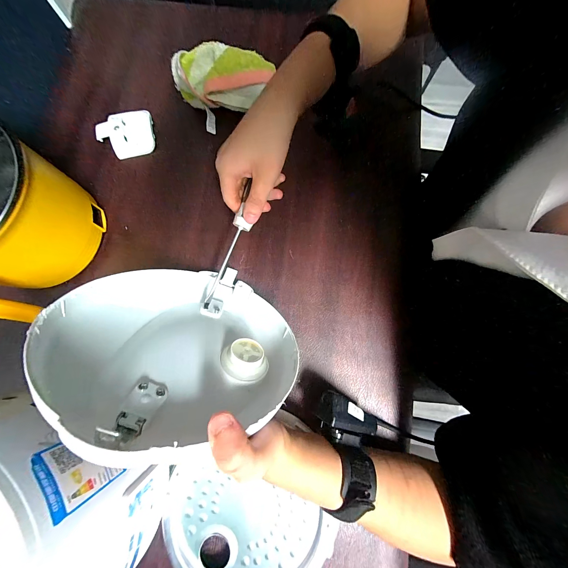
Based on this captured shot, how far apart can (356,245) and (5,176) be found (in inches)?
18.38

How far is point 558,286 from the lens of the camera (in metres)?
0.125

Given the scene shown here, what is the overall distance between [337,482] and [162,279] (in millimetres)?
269

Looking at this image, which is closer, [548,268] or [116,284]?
[548,268]

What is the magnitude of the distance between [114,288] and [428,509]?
0.370m

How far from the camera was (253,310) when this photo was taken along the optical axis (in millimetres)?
305

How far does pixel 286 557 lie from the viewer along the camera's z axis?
266mm

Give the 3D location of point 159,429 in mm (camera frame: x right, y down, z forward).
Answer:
(-86, 101, 167)

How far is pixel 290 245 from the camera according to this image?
345mm

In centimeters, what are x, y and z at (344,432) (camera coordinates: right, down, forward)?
(6.1, 15.0, 24.5)

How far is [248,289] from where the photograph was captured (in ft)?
1.041

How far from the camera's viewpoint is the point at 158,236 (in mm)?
355

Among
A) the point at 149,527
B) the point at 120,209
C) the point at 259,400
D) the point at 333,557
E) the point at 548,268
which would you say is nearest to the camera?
the point at 548,268

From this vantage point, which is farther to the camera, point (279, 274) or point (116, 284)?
point (279, 274)

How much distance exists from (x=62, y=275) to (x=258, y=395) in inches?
11.85

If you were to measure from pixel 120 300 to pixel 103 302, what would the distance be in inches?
0.59

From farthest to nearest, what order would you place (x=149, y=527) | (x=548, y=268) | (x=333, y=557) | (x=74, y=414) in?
(x=333, y=557)
(x=149, y=527)
(x=74, y=414)
(x=548, y=268)

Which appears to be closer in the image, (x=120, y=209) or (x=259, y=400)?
(x=259, y=400)

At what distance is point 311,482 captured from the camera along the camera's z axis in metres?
0.202

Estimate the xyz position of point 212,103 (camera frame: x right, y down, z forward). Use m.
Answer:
(-0.110, -0.275, 0.371)

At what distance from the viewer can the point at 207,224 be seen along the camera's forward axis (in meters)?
0.355

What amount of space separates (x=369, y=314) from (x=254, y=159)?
233mm

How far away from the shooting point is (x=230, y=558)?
26.5 centimetres
